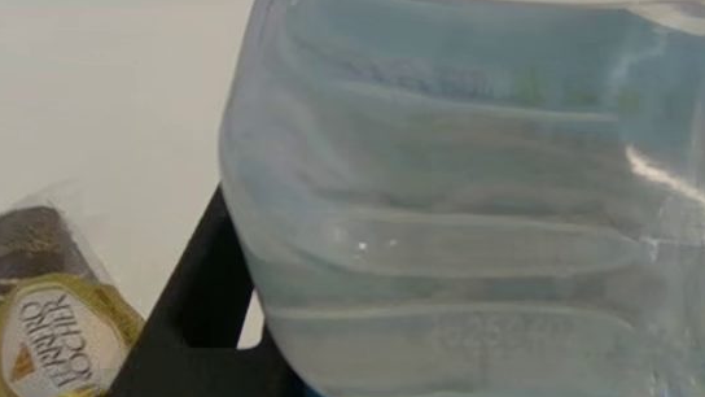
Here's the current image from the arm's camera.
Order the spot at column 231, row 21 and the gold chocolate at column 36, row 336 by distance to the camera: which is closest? The gold chocolate at column 36, row 336 is closer to the camera.
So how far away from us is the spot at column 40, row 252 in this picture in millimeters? Roughly 243 mm.
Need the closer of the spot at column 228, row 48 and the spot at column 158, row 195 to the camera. The nearer one is the spot at column 158, row 195.
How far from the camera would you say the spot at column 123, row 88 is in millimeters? Maybe 337 mm.
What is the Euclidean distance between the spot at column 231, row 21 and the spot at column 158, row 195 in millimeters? Somewhere around 96 mm.
